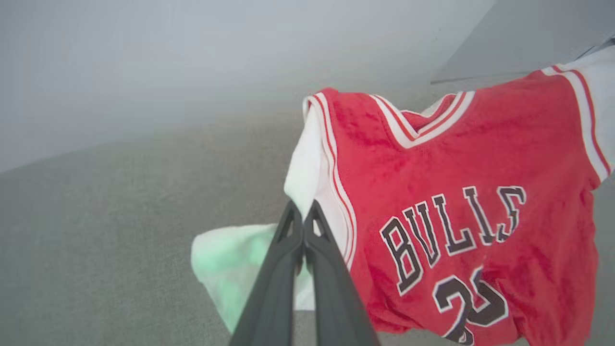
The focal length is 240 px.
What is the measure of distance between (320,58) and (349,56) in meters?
0.07

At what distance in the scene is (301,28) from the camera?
0.39 metres

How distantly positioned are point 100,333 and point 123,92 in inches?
13.09

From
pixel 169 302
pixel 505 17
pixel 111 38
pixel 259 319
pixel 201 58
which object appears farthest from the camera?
pixel 505 17

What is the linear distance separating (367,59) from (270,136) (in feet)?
1.06

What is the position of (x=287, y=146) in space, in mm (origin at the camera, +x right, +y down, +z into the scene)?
(-26, -26, 323)

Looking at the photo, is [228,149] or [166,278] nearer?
[166,278]

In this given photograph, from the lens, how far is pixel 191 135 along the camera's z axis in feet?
1.02

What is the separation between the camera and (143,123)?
43.8 cm

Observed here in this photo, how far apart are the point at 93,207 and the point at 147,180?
61 millimetres

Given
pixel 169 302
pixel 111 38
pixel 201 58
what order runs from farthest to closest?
pixel 201 58 > pixel 111 38 > pixel 169 302

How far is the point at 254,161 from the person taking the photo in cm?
30.4

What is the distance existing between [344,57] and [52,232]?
0.52m

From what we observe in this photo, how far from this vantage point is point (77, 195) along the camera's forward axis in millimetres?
256

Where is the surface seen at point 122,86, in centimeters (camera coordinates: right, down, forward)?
(-28.7, -12.3, 35.6)

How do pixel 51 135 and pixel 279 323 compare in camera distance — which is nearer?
pixel 279 323

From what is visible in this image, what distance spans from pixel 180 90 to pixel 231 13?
0.530ft

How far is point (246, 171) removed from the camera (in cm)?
29.5

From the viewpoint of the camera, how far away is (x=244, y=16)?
33.0cm

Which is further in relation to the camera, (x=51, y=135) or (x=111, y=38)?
(x=51, y=135)

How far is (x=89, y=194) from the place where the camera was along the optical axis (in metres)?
0.26

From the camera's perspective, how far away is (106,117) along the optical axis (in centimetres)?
39.6

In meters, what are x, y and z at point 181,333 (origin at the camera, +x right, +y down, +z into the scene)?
(-0.117, 0.158, 0.214)
